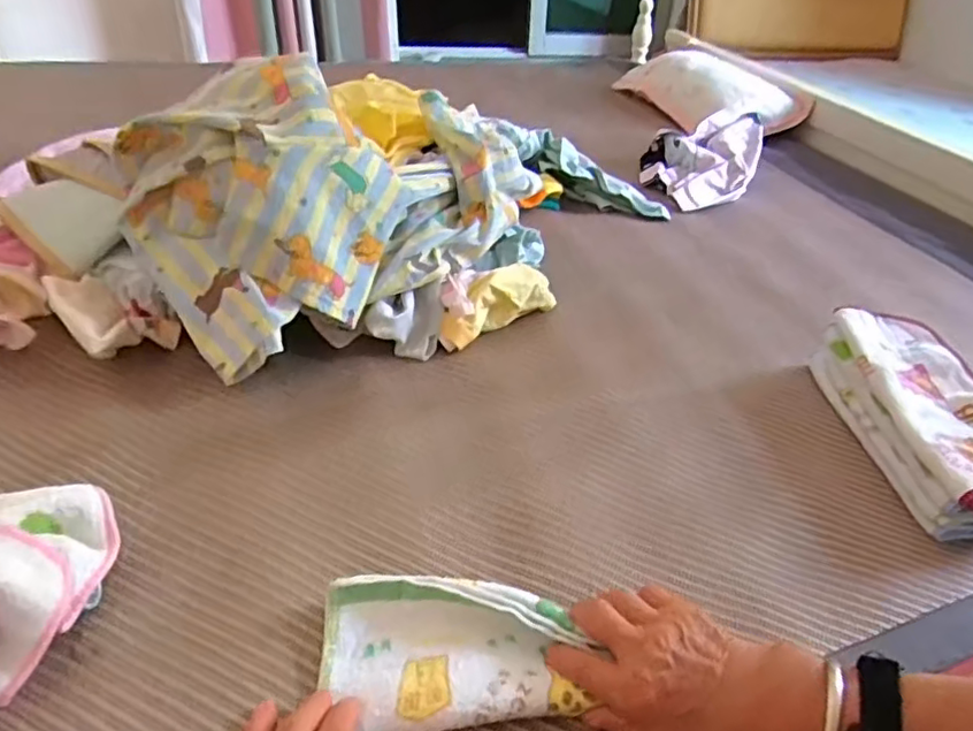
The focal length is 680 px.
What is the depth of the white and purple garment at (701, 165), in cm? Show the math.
Edges: (640, 159), (759, 159)
True size: about 21.0 cm
Apparent size = 759 - 640 = 119 px
Depth = focal length * true size / apparent size = 680 * 21.0 / 119 = 120.0 cm
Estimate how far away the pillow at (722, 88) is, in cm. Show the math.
Edges: (613, 84), (811, 108)
True size: about 42.6 cm
Apparent size = sqrt((811 - 613)^2 + (108 - 84)^2) = 199 px
Depth = focal length * true size / apparent size = 680 * 42.6 / 199 = 145.6 cm
